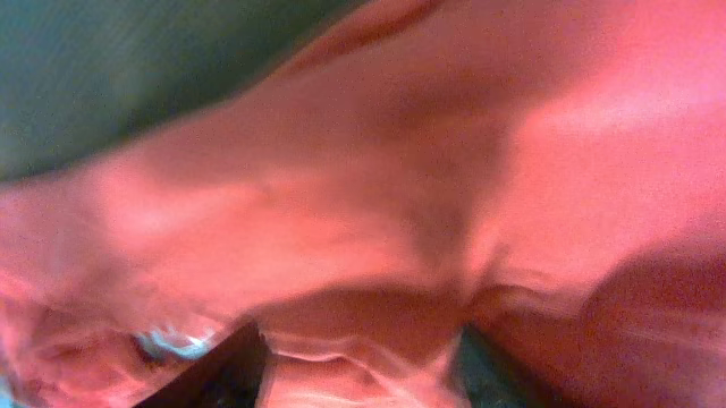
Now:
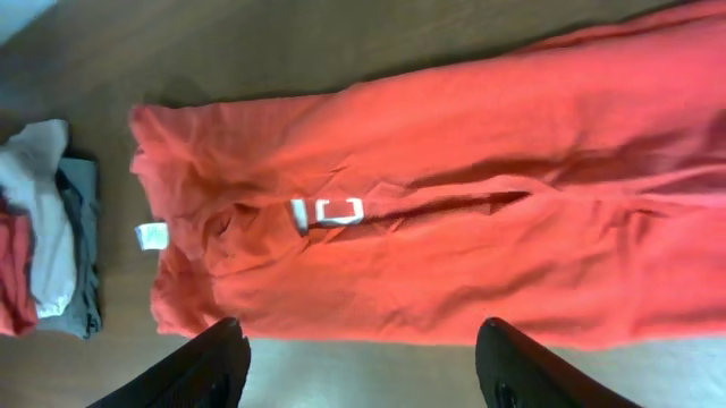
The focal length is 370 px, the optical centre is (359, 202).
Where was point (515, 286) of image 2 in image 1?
out of view
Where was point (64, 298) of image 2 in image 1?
out of view
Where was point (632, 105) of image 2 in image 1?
[624, 154]
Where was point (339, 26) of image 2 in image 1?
[55, 47]
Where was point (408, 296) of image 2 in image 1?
out of view
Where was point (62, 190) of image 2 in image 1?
out of view
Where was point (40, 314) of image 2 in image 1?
out of view
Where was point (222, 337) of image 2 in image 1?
on the gripper
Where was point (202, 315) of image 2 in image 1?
out of view
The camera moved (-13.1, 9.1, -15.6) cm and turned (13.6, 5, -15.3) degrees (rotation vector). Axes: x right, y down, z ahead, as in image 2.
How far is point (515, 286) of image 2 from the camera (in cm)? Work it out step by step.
In image 1: out of view, so can't triangulate
Depth by eye: about 28.7 cm
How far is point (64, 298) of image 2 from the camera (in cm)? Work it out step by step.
In image 1: out of view, so can't triangulate
Depth by eye: about 52.3 cm
